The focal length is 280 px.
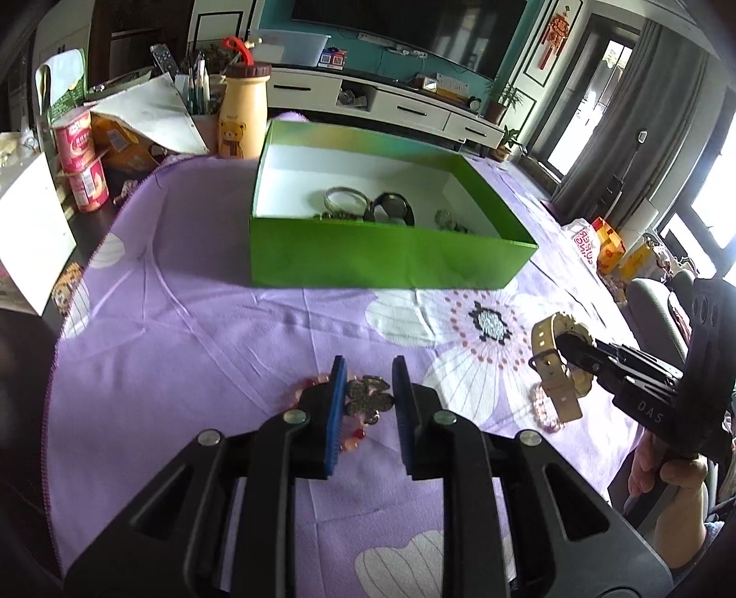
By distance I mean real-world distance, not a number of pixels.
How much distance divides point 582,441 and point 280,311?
32.9cm

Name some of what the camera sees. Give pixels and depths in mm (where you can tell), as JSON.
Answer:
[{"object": "dark watch", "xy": [391, 209], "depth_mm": 322}, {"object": "silver bangle", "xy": [342, 198]}, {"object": "small bronze-coloured flower-shaped metal brooch", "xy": [369, 399], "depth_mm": 112}, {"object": "purple floral cloth", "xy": [206, 331], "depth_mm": 183}]

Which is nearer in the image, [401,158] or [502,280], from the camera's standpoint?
[502,280]

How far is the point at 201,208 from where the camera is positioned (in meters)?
0.26

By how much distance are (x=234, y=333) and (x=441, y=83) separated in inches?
94.59

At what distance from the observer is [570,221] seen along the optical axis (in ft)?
6.28

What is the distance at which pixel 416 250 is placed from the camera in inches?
8.83

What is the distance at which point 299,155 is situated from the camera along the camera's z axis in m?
0.33

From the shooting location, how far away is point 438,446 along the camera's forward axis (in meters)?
0.07

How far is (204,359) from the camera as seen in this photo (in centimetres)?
17.0

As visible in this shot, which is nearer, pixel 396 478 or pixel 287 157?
pixel 396 478

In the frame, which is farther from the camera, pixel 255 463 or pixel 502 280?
pixel 502 280

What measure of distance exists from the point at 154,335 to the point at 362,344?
0.16 meters

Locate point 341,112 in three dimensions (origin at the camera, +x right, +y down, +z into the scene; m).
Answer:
(-0.176, -1.192, 1.615)

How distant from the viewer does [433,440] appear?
0.226 feet

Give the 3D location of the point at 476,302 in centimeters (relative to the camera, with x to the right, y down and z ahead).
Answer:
(11.5, 1.2, 28.5)

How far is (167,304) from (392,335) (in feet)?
0.61

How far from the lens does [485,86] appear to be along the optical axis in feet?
5.92
